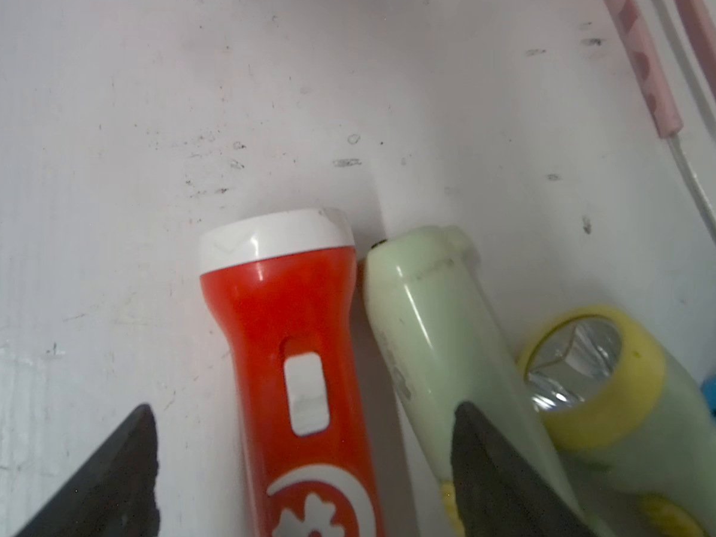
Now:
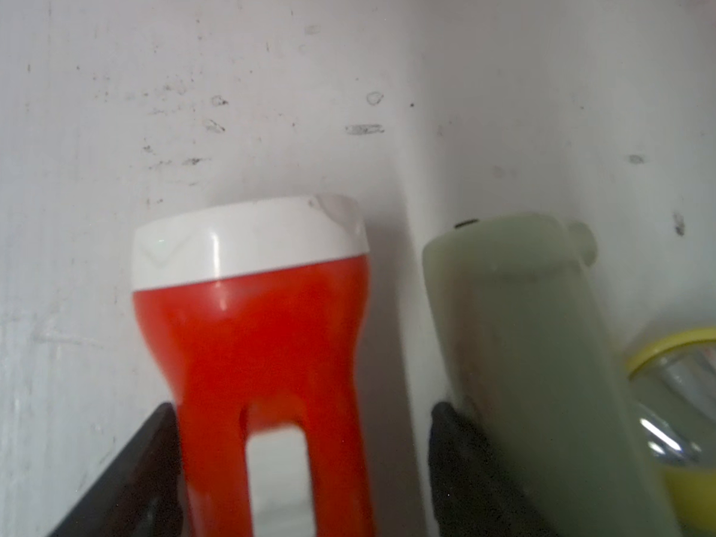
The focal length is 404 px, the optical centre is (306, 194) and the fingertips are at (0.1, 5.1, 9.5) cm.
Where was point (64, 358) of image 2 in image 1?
[135, 335]
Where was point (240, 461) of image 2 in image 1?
[281, 376]
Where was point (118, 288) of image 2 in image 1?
[172, 284]
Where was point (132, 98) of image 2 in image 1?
[175, 146]
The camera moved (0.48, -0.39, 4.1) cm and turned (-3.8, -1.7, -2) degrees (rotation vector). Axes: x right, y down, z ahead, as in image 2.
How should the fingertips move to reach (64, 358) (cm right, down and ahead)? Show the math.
In image 1: (135, 335)
Lens distortion: small
Corrected for the turn = (135, 335) rotated by (3.8, 1.7, 2) degrees = (148, 298)
Parallax in x = 148 - 64 = 84 px
Pixels from centre = 148 - 306 = -158 px
Depth = (focal length * move right - pixels from centre * move ahead) / parallax = (404 * 0.48 - (-158) * 4.1) / 84 = (193.92 - (-647.8)) / 84 = 841.72 / 84 = 10.0 cm
Right of the camera: about -6.0 cm
Down from the camera: about 3.8 cm
Offset = (right, down, depth) - fingertips = (-6.0, 3.8, 10.0) - (0.1, 5.1, 9.5) = (-6.1, -1.3, 0.5) cm
Between the fingers? no
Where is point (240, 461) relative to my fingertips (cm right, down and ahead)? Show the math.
In image 1: (281, 376)
Lens distortion: small
Corrected for the turn = (281, 376) rotated by (3.8, 1.7, 2) degrees = (288, 344)
Parallax in y = 344 - 461 = -117 px
Pixels from centre = 344 - 194 = 150 px
Depth = (focal length * move down - pixels from centre * move ahead) / parallax = (404 * (-0.39) - 150 * 4.1) / (-117) = (-157.56 - 615) / (-117) = -772.56 / (-117) = 6.6 cm
Right of the camera: about -1.1 cm
Down from the camera: about 4.1 cm
Offset = (right, down, depth) - fingertips = (-1.1, 4.1, 6.6) - (0.1, 5.1, 9.5) = (-1.2, -1.0, -2.9) cm
Between the fingers? no
